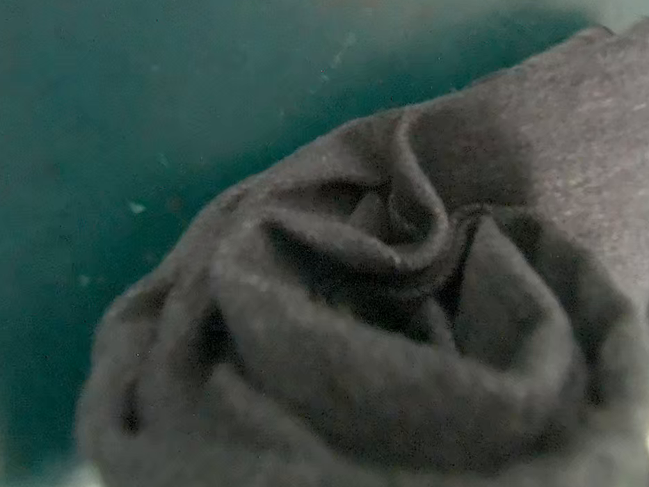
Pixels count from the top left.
point [626, 155] camera depth: 8 cm
point [38, 163] z distance from camera: 8 cm
depth to point [3, 401]: 9 cm
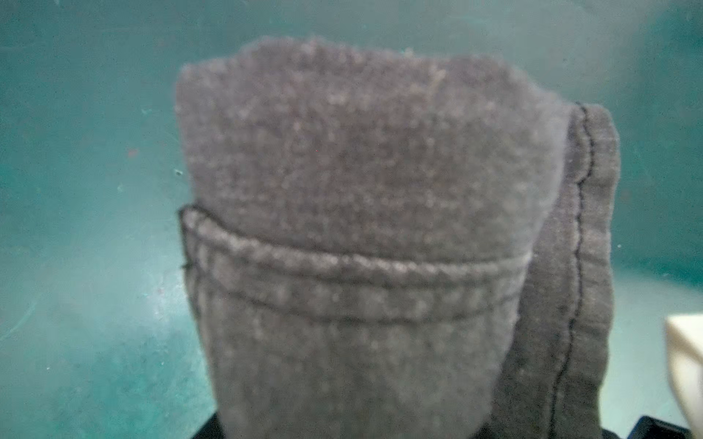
point [133, 317] camera depth: 11 cm
point [174, 342] z distance from camera: 11 cm
depth to point [79, 314]: 10 cm
